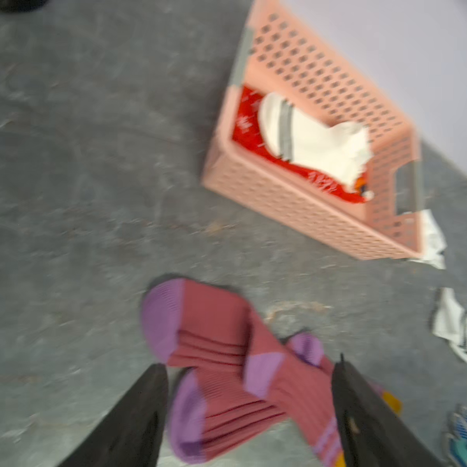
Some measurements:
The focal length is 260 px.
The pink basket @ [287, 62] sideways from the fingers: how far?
right by 58mm

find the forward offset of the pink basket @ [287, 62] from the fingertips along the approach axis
352mm

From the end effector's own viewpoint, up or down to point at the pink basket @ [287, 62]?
up

